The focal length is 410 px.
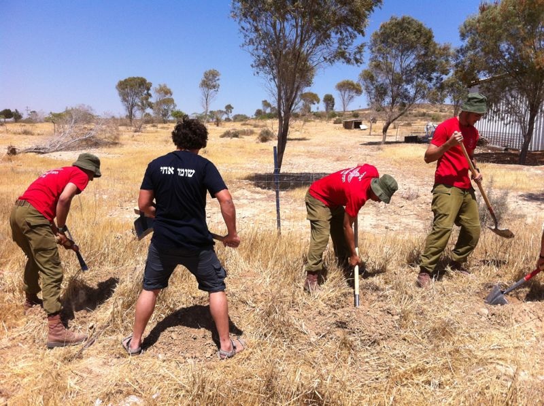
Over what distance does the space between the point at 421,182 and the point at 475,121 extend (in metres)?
8.03

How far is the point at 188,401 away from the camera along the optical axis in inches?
91.2

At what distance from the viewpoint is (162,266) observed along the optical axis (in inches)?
107

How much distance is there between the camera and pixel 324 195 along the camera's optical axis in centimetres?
371

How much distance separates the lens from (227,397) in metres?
2.32

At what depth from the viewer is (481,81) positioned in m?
16.9

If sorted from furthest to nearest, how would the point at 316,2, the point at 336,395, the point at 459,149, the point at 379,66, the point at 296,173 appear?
1. the point at 379,66
2. the point at 296,173
3. the point at 316,2
4. the point at 459,149
5. the point at 336,395

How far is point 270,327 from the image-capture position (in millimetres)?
3117

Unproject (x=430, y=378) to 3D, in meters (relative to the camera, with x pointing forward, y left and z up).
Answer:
(2.61, -1.01, -1.12)

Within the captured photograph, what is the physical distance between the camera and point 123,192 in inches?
374

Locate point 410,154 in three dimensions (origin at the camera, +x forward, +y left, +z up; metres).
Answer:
(17.70, -6.00, 2.09)

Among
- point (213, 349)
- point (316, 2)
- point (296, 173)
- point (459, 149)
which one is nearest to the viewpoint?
point (213, 349)

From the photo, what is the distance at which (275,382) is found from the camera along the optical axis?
242 cm

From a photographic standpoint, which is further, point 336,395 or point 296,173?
point 296,173

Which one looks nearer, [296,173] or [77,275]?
[77,275]

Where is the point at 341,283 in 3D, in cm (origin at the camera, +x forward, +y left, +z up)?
(382, -65, -76)

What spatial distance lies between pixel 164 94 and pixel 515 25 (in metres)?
44.4

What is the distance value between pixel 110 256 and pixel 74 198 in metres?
4.31

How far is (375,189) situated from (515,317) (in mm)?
1598

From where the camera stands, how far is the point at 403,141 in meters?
26.5

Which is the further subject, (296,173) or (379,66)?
(379,66)

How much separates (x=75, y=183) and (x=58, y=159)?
47.3 ft

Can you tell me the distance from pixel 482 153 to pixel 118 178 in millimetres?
17096
